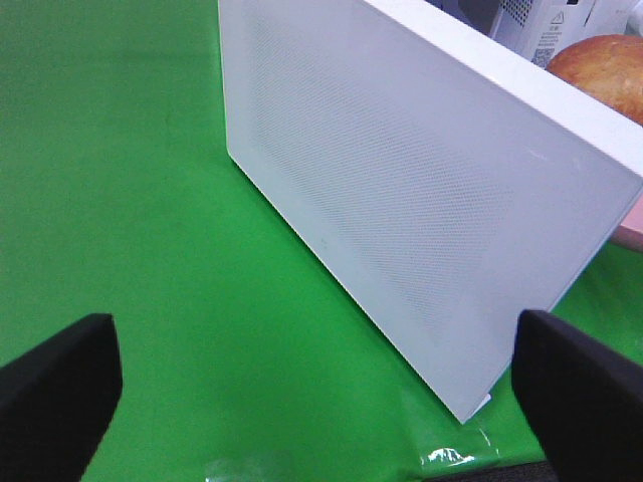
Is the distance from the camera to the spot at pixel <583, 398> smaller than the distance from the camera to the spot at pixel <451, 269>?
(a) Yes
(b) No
a
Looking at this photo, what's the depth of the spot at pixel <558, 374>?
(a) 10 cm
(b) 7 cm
a
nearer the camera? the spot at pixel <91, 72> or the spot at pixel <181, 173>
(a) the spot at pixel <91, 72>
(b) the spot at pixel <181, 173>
b
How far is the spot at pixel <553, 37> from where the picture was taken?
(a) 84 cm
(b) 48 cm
b
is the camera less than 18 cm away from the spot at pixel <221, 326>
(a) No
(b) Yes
a
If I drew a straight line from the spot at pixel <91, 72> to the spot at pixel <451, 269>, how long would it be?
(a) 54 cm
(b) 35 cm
a
